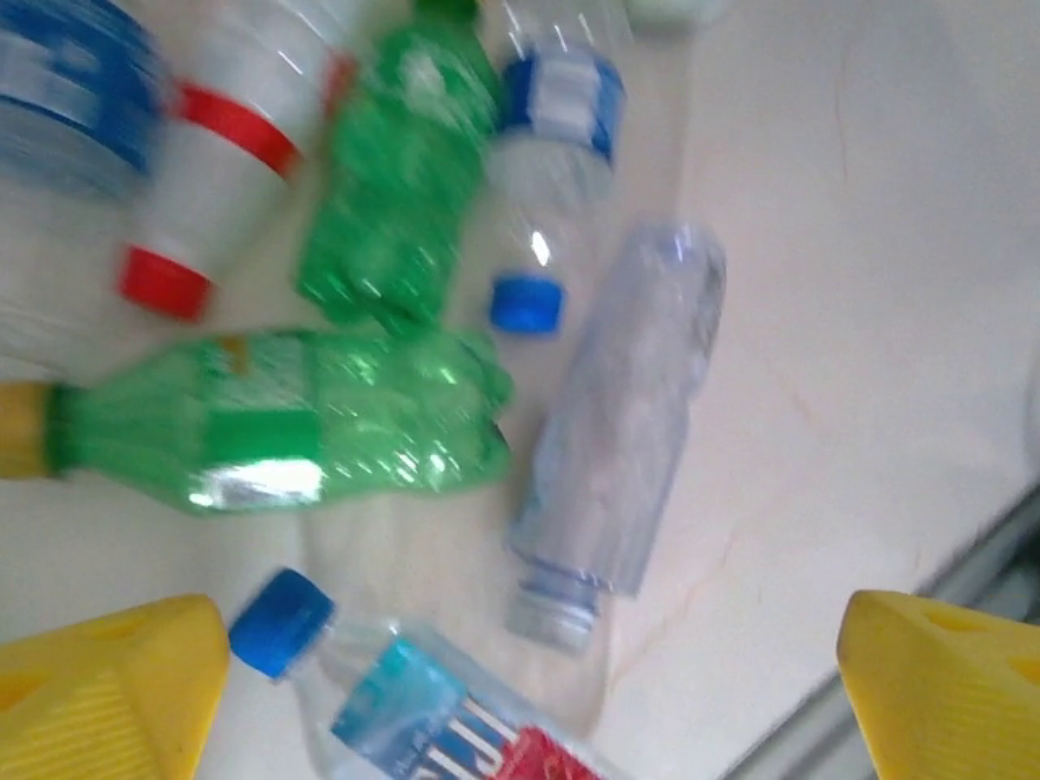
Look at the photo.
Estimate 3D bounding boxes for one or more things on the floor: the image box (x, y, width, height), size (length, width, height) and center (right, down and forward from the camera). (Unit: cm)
clear plastic bottle: [507, 224, 218, 431]; [17.4, 5.0, 5.3]; [3.6, 1.4, 26.4] cm

